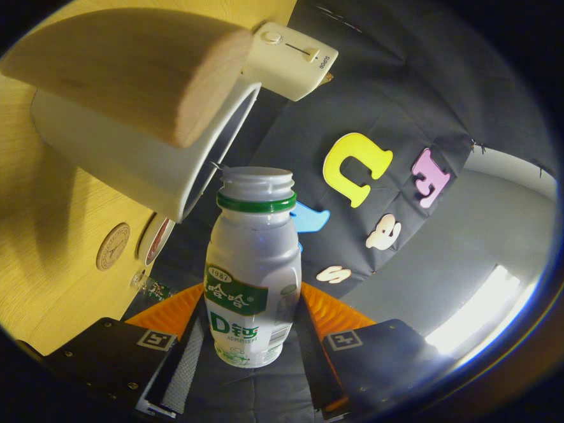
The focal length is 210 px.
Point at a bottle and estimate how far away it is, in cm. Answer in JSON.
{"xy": [253, 270], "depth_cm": 9.2}
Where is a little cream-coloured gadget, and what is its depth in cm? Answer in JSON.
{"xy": [291, 60], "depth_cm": 30.7}
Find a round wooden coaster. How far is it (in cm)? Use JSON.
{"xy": [113, 246], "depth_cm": 28.4}
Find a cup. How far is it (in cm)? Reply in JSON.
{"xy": [141, 149], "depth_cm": 6.2}
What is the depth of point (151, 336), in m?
0.063
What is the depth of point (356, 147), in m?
0.813
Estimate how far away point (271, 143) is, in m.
0.792
